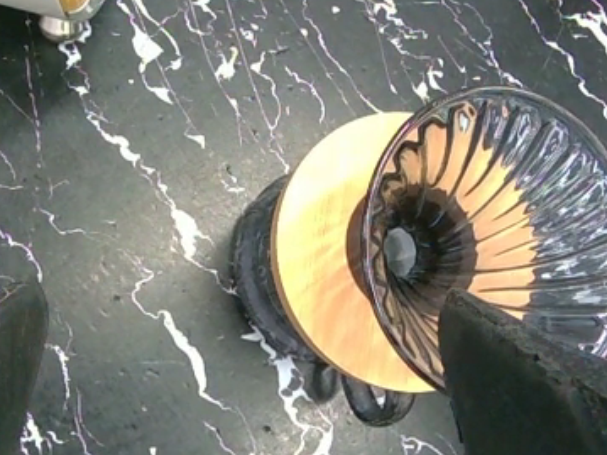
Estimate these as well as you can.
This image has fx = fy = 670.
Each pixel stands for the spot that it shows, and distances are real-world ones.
The direct distance between pixel (590, 318) and pixel (70, 234) works out to 0.25 m.
The camera is separated from pixel (327, 102) by 0.40 m.
In the real scene, pixel (327, 102) and pixel (599, 75) are separated by 0.20 m, point to point.
By my estimate, pixel (560, 144) is 0.25 m from the camera.
Depth comparison of pixel (599, 75) and pixel (590, 318): the farther is pixel (599, 75).
Pixel (164, 2) sits 0.39 m from the camera.
Seen from the camera, pixel (437, 16) lies at a depth of 0.44 m.
